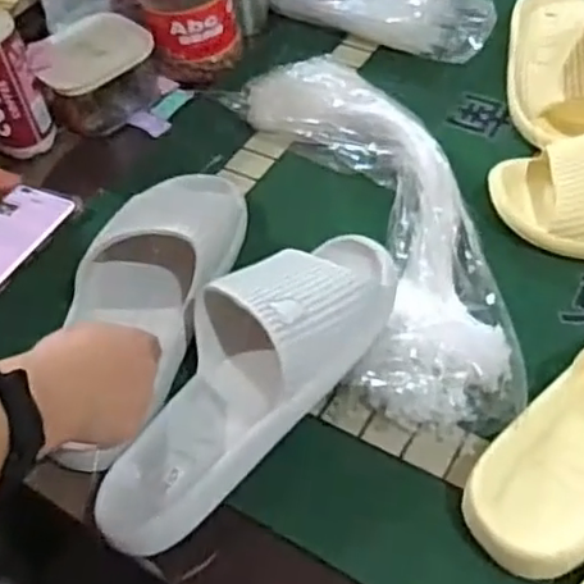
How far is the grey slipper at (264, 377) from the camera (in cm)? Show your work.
Edges: (96, 526), (379, 243)
Physical size across the view: about 26.9 cm
Apparent size = sqrt((379 - 96)^2 + (526 - 243)^2) = 400 px
Focal length: about 800 px
Depth = focal length * physical size / apparent size = 800 * 26.9 / 400 = 53.8 cm
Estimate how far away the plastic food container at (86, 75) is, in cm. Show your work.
Edges: (46, 99), (153, 40)
Physical size across the view: about 12.3 cm
Apparent size = sqrt((153 - 46)^2 + (99 - 40)^2) = 122 px
Depth = focal length * physical size / apparent size = 800 * 12.3 / 122 = 80.7 cm
